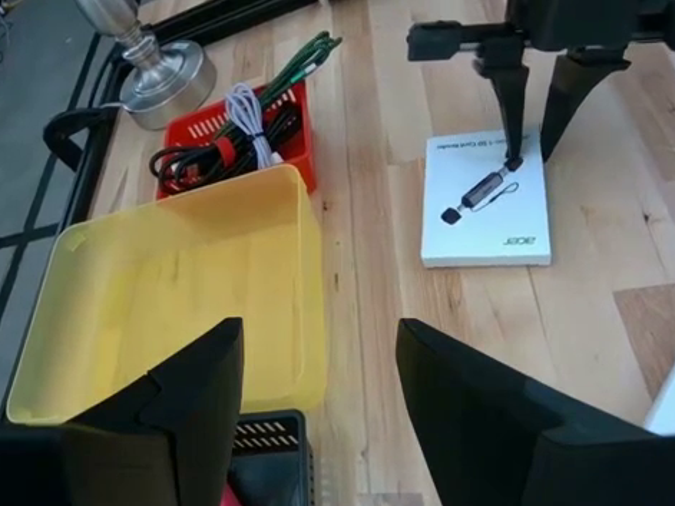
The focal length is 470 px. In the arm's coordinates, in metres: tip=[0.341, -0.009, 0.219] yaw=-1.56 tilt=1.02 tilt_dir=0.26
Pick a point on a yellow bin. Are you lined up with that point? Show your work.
Yellow bin: at (199, 257)
Spot straight below the gripper: (440, 492)
Offset right in the picture ≈ -0.184 m
Offset up in the picture ≈ 0.217 m
Picture right, in the arm's axes = (cos(yaw), sin(yaw)) = (cos(-1.56), sin(-1.56)) = (0.011, -1.000)
Picture up, in the arm's axes = (-sin(yaw), cos(yaw)) = (1.000, 0.011)
Move = offset right · picture right + offset up · picture up = -0.184 · (0.011, -1.000) + 0.217 · (1.000, 0.011) = (0.215, 0.186) m
New position = tip + move = (0.341, -0.009) + (0.215, 0.186) = (0.556, 0.177) m
Length of the move = √(0.215² + 0.186²) = 0.284 m
Lined up (within 0.02 m)? 0.284 ≥ 0.02, so no
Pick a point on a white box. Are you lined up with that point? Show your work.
White box: at (499, 234)
Spot straight below the gripper: (440, 492)
Offset right in the picture ≈ 0.074 m
Offset up in the picture ≈ 0.155 m
Picture right, in the arm's axes = (cos(yaw), sin(yaw)) = (cos(-1.56), sin(-1.56)) = (0.011, -1.000)
Picture up, in the arm's axes = (-sin(yaw), cos(yaw)) = (1.000, 0.011)
Move = offset right · picture right + offset up · picture up = 0.074 · (0.011, -1.000) + 0.155 · (1.000, 0.011) = (0.156, -0.072) m
New position = tip + move = (0.341, -0.009) + (0.156, -0.072) = (0.497, -0.081) m
Length of the move = √(0.156² + (-0.072)²) = 0.172 m
Lined up (within 0.02 m)? 0.172 ≥ 0.02, so no
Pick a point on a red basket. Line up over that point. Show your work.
Red basket: at (194, 128)
Spot straight below the gripper: (440, 492)
Offset right in the picture ≈ -0.176 m
Offset up in the picture ≈ 0.348 m
Picture right, in the arm's axes = (cos(yaw), sin(yaw)) = (cos(-1.56), sin(-1.56)) = (0.011, -1.000)
Picture up, in the arm's axes = (-sin(yaw), cos(yaw)) = (1.000, 0.011)
Move = offset right · picture right + offset up · picture up = -0.176 · (0.011, -1.000) + 0.348 · (1.000, 0.011) = (0.346, 0.180) m
New position = tip + move = (0.341, -0.009) + (0.346, 0.180) = (0.687, 0.171) m
Length of the move = √(0.346² + 0.180²) = 0.390 m
Lined up to begin with (within 0.02 m)? 0.390 ≥ 0.02, so no
